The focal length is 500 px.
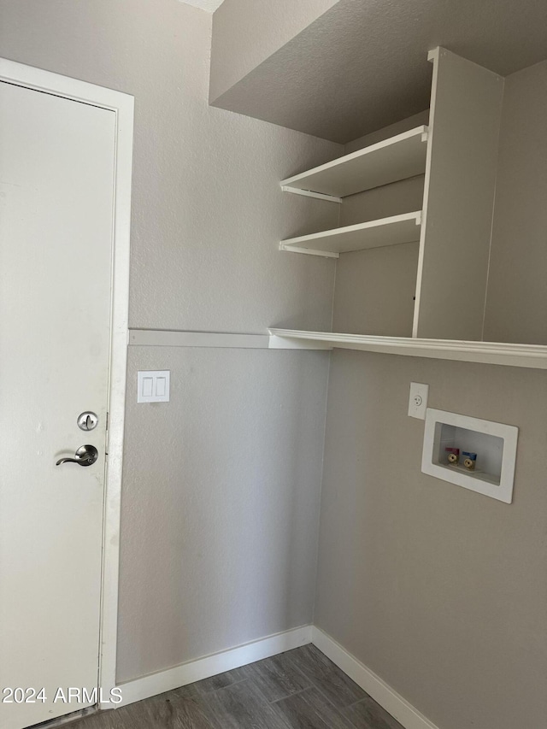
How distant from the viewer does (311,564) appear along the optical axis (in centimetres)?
231

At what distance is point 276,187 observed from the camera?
2.04 metres

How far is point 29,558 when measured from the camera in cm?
165

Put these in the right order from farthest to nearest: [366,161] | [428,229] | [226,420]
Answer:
[226,420] > [366,161] > [428,229]

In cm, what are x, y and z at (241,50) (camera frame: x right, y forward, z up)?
(-11, 163, 103)

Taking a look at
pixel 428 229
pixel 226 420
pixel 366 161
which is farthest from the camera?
pixel 226 420

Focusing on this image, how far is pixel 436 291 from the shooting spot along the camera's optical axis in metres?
1.43

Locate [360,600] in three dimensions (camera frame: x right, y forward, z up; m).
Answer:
(0.36, 2.06, -0.98)

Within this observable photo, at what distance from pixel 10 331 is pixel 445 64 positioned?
4.98 ft

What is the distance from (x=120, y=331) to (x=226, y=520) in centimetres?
89

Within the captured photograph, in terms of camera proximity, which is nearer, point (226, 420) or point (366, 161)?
point (366, 161)

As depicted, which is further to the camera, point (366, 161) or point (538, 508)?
point (366, 161)

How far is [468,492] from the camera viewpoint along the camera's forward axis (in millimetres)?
1606

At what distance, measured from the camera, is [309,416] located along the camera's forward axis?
2.24 meters

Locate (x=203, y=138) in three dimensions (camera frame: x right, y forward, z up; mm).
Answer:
(-260, 1851, 846)

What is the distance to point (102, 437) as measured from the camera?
1.75 m

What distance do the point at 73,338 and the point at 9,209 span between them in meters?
0.44

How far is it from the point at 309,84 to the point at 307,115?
260mm

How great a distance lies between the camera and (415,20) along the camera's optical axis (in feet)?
4.16

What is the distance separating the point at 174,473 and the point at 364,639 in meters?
1.04

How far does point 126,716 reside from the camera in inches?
70.7

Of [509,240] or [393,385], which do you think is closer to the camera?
[509,240]

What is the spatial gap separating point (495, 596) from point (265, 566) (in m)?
0.99
